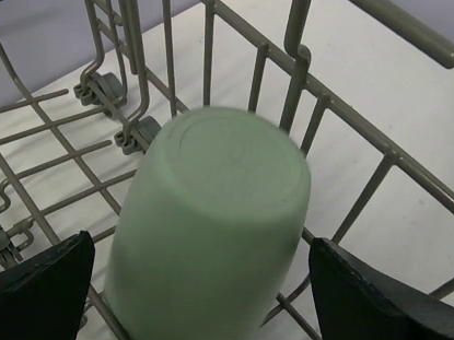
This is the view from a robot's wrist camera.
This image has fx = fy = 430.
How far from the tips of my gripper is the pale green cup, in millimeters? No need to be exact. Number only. 22
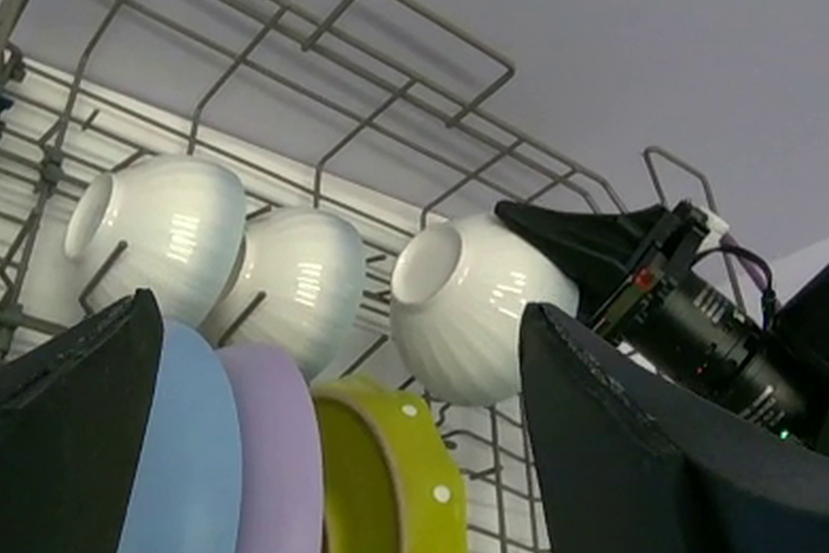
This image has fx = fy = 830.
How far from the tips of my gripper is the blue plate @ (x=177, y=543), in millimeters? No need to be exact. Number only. 154
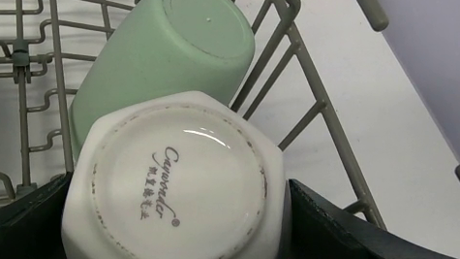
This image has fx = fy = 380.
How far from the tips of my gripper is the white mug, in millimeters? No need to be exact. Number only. 56
